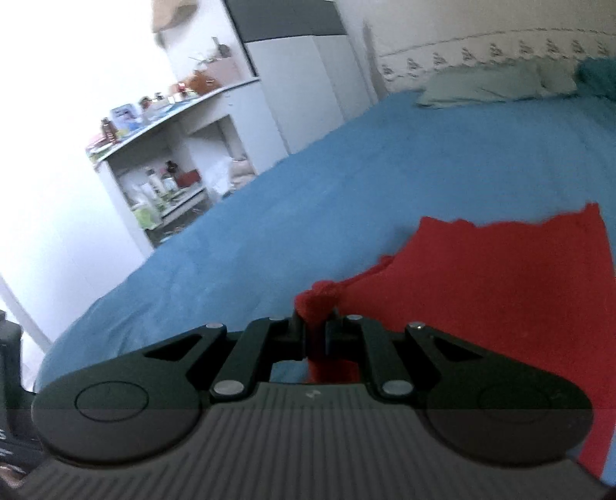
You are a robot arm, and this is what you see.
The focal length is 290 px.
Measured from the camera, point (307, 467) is 3.9 centimeters away.
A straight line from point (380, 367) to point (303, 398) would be 2.2 centimeters long.
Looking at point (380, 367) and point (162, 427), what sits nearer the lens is point (162, 427).
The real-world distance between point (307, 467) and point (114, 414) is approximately 4.1 centimeters.
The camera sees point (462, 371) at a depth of 6.2 centimeters.
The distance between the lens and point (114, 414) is 4.3 centimeters.
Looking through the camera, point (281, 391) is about 6.0 centimeters away.
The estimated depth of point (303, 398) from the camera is 5.8 centimeters.
